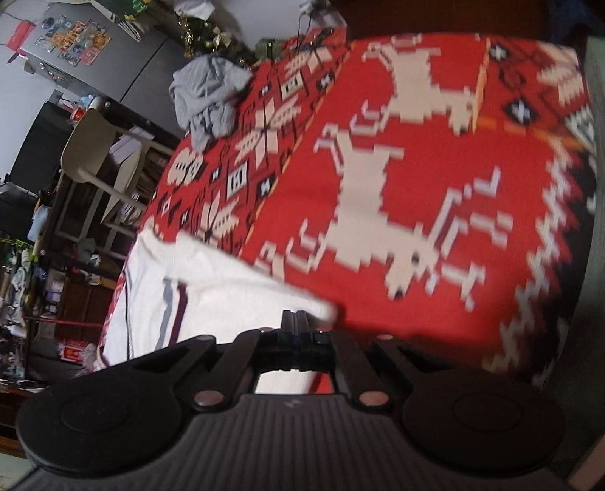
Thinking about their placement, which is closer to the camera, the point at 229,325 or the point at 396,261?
the point at 396,261

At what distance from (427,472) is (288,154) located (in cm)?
24.3

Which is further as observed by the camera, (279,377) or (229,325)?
(229,325)

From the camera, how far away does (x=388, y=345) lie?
8.2 cm

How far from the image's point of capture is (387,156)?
174 mm

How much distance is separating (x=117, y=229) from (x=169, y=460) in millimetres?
1425

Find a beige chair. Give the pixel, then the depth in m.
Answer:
(95, 151), 0.868 m

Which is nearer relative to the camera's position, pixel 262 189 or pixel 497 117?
pixel 497 117

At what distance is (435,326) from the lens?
0.408ft

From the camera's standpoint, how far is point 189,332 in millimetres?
230

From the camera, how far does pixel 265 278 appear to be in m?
0.197

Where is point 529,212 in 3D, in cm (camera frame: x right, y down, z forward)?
(12.3, -1.9, 10.5)

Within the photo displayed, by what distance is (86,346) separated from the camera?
5.164 ft

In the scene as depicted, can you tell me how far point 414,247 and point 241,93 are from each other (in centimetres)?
32.6

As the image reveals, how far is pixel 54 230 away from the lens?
132.7 centimetres

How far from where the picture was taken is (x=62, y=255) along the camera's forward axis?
1.259 m

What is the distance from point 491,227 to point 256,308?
0.155 metres

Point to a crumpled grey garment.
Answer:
(208, 98)

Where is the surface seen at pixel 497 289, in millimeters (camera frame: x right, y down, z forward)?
(100, 20, 108)
